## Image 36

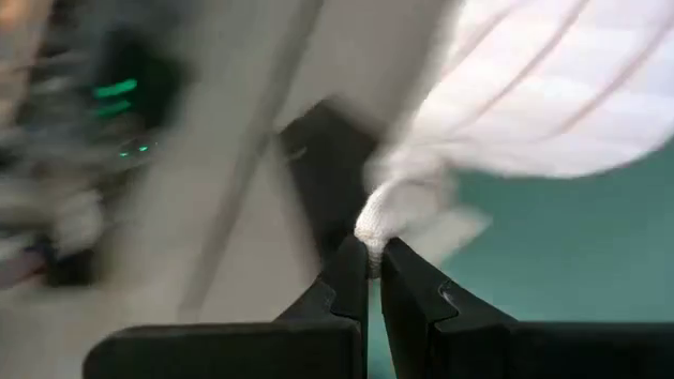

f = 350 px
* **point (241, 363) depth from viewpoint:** 3.6 cm
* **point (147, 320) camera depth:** 204.3 cm
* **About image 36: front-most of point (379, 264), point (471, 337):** point (471, 337)
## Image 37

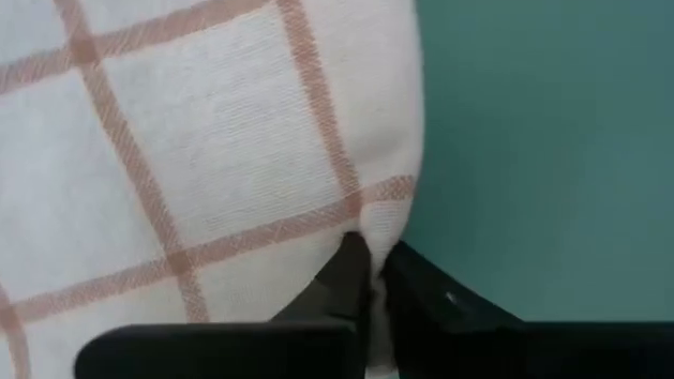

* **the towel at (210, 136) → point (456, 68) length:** 7.8 cm
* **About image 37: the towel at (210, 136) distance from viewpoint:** 10.6 cm
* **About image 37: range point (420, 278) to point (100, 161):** 10.1 cm
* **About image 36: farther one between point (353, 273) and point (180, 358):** point (353, 273)
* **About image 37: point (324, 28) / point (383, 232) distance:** 6.3 cm
